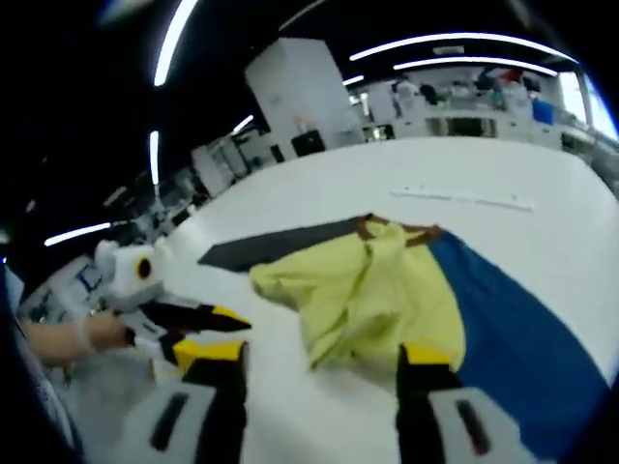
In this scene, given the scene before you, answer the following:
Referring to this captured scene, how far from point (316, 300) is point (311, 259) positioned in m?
0.106

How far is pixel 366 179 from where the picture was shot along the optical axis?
1.737 feet

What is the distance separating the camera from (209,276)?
16.45 inches

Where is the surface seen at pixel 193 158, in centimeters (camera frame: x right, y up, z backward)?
(-361.1, 264.5, -464.3)

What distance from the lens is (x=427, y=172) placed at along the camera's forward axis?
16.92 inches

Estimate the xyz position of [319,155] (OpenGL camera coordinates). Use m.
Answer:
(0.007, 0.573, -1.144)

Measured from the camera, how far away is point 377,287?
157mm

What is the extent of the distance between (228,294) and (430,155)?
0.676m

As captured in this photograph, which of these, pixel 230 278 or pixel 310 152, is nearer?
pixel 230 278

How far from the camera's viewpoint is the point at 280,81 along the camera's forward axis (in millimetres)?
2103

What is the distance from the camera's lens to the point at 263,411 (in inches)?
5.88

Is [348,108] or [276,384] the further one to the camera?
[348,108]

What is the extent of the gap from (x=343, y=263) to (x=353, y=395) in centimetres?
17.6

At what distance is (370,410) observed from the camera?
0.125 metres

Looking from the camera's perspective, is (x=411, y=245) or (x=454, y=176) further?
(x=454, y=176)

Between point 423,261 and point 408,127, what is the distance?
2.208 m

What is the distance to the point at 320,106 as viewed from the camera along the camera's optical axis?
2255 mm

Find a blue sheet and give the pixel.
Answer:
(513, 329)
